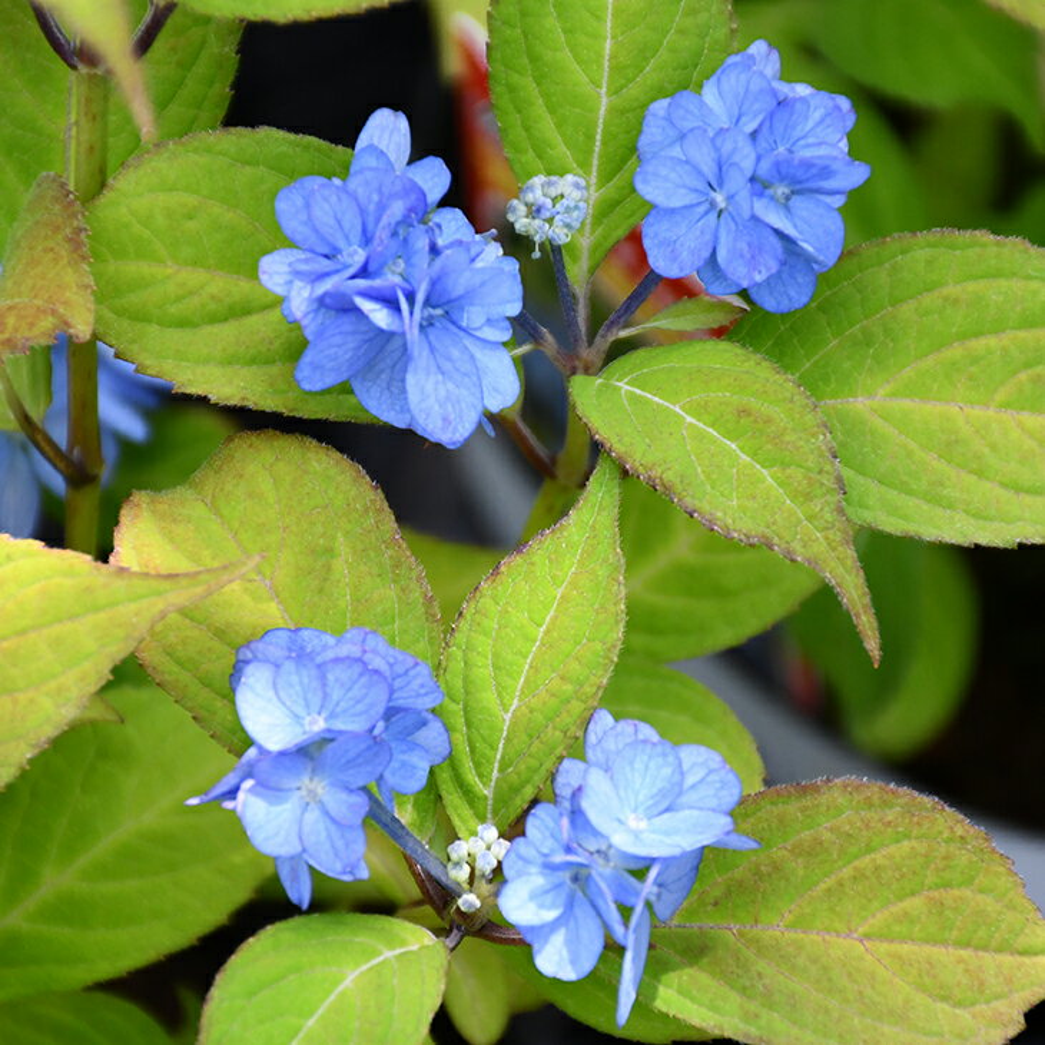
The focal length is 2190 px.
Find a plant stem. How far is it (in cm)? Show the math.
Location: (83, 352)
Edges: (83, 550), (88, 73)
Size in the image = √((88 − 83)² + (550 − 73)²) = 477 px
Physical size ≈ 9.0 cm
Distance from the camera = focal length × physical size ÷ size in the image = 2190 × 9.0 ÷ 477 = 41.3 cm
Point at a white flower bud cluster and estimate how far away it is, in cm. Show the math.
Location: (477, 861)
Edges: (458, 906), (490, 823)
Size in the image = √((490 − 458)² + (906 − 823)²) = 89 px
Physical size ≈ 1.5 cm
Distance from the camera = focal length × physical size ÷ size in the image = 2190 × 1.5 ÷ 89 = 36.9 cm
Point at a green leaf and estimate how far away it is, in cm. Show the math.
Location: (533, 660)
Edges: (461, 832), (610, 463)
Size in the image = √((610 − 461)² + (832 − 463)²) = 398 px
Physical size ≈ 6.8 cm
Distance from the camera = focal length × physical size ÷ size in the image = 2190 × 6.8 ÷ 398 = 37.4 cm
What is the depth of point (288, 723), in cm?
33.5
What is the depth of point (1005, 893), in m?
0.372
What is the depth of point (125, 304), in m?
0.381
